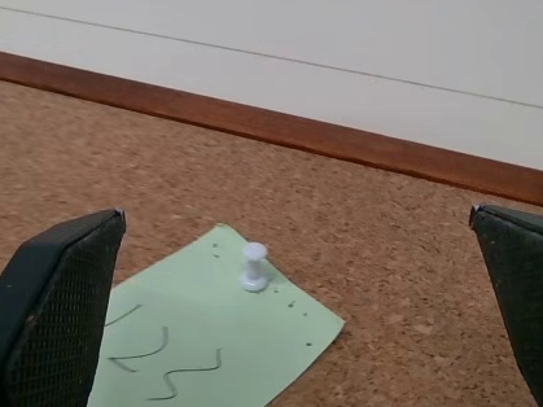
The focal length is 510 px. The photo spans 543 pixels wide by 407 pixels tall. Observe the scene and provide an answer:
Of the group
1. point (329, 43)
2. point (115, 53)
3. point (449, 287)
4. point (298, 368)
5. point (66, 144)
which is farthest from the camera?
point (329, 43)

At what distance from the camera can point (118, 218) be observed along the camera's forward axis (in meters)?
0.098

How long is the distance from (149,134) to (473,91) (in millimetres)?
162

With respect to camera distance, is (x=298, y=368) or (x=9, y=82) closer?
(x=298, y=368)

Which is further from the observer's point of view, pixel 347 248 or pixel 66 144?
pixel 66 144

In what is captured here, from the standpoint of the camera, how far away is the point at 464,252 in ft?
0.508

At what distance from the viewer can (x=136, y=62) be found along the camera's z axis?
246 millimetres

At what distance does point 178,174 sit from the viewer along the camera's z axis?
0.170 meters

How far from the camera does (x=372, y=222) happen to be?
0.528 feet

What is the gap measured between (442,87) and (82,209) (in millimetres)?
183

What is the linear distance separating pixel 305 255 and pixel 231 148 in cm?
5.4

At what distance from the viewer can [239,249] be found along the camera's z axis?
5.81 inches

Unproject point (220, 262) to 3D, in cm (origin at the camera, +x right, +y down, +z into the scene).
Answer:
(-1.4, 1.6, 14.4)

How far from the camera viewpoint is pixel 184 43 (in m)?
0.264

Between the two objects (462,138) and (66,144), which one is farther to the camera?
(462,138)

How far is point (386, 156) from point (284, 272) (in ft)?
0.212

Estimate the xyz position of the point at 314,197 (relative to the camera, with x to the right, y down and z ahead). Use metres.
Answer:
(0.014, -0.002, 0.167)

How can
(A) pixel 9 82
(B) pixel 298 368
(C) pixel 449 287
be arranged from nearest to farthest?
(B) pixel 298 368 → (C) pixel 449 287 → (A) pixel 9 82

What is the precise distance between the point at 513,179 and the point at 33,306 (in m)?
0.162

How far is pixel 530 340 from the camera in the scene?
3.35 inches

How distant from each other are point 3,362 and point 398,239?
0.399 feet

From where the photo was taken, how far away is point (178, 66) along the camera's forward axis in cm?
24.6

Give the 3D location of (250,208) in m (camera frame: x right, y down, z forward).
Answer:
(-0.007, 0.001, 0.161)
